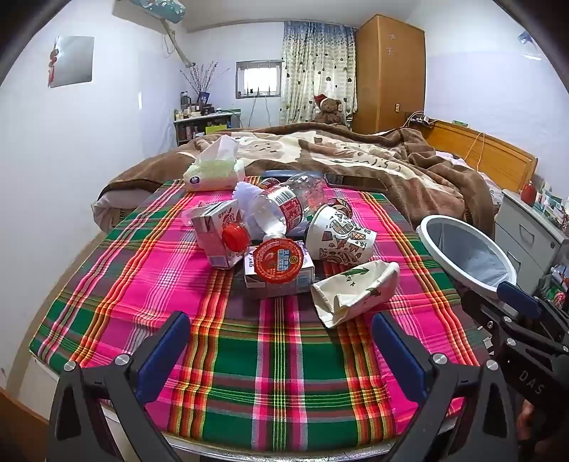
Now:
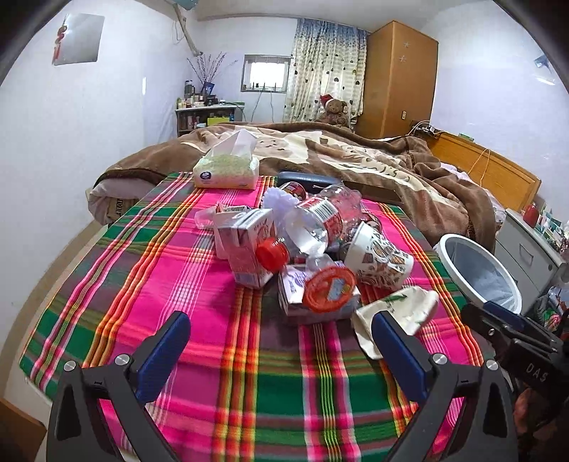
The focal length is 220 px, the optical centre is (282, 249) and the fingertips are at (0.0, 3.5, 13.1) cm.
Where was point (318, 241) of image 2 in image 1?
[283, 225]
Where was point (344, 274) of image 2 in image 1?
[288, 245]
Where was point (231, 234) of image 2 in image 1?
[201, 222]
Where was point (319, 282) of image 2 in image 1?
[265, 253]
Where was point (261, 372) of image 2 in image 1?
[221, 336]
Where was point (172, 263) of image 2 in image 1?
[161, 255]
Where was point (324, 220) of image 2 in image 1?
[280, 204]
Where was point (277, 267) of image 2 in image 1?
[240, 247]
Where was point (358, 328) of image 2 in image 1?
[317, 301]
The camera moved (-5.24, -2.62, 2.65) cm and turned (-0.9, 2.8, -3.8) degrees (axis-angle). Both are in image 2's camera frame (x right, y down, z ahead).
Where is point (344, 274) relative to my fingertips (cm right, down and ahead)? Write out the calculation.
In image 1: (288, 245)
Lens distortion: small
Corrected for the turn = (288, 245) rotated by (0.9, -2.8, 3.8) degrees = (278, 242)
Disparity in x = 278 - 344 = -66 px
Pixels from centre = 278 - 282 = -4 px
Depth = (focal length * move right - pixels from centre * move ahead) / disparity = (220 * (-5.24) - (-4) * 2.65) / (-66) = (-1152.8 - (-10.6)) / (-66) = -1142.2 / (-66) = 17.3 cm
Right of the camera: about 5.1 cm
Down from the camera: about 2.0 cm
Offset = (right, down, depth) - fingertips = (5.1, 2.0, 17.3) - (0.0, 3.5, 13.1) = (5.1, -1.5, 4.2) cm
Between the fingers? no
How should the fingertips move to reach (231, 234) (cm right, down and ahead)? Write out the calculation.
In image 1: (201, 222)
Lens distortion: too large to triangulate
Depth: about 20.1 cm
Right of the camera = (x - centre x) * depth / focal length = (231 - 282) * 20.1 / 220 = -4.7 cm
Down from the camera = (y - centre y) * depth / focal length = (234 - 249) * 20.1 / 220 = -1.4 cm
Offset = (right, down, depth) - fingertips = (-4.7, -1.4, 20.1) - (0.0, 3.5, 13.1) = (-4.7, -4.9, 7.0) cm
Between the fingers? no
